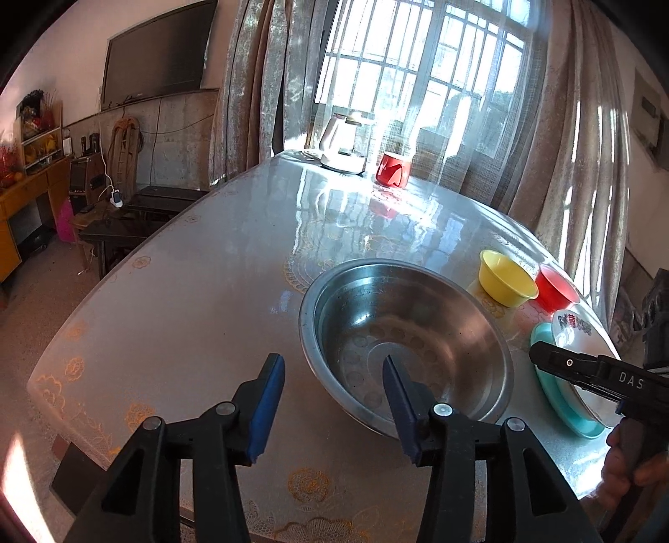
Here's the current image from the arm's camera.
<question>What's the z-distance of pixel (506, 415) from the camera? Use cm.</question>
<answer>About 18.7 centimetres.</answer>
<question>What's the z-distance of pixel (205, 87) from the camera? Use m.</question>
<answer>About 0.907 metres.</answer>
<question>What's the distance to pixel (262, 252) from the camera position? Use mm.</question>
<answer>About 308 millimetres.</answer>
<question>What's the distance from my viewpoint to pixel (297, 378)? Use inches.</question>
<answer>About 7.5 inches.</answer>
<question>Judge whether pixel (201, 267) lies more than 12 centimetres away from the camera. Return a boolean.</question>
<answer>True</answer>
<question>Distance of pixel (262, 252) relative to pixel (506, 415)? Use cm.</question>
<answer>About 33.0 centimetres.</answer>
